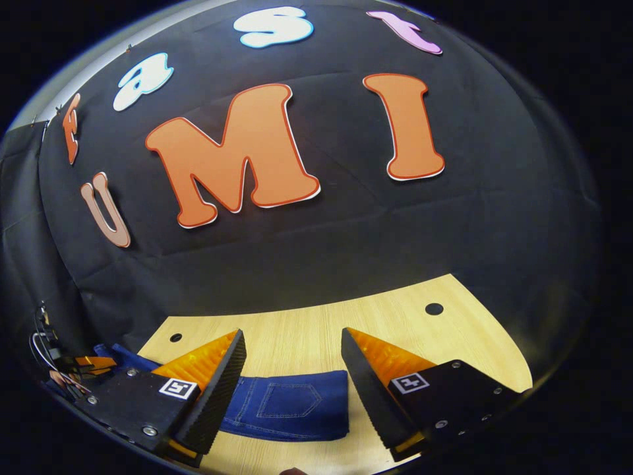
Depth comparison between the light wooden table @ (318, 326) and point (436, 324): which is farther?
Of the pair the light wooden table @ (318, 326) and point (436, 324), the one farther out is the light wooden table @ (318, 326).

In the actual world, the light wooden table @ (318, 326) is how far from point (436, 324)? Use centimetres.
Straight-line distance, the light wooden table @ (318, 326) to point (436, 324): 35.6 cm.

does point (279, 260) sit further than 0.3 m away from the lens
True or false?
True.

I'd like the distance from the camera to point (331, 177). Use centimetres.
The z-distance from the camera to point (331, 177) is 46.0 cm.

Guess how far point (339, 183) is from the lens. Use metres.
Point (339, 183) is at a depth of 0.470 m.

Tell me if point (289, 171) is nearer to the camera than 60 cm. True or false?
True.

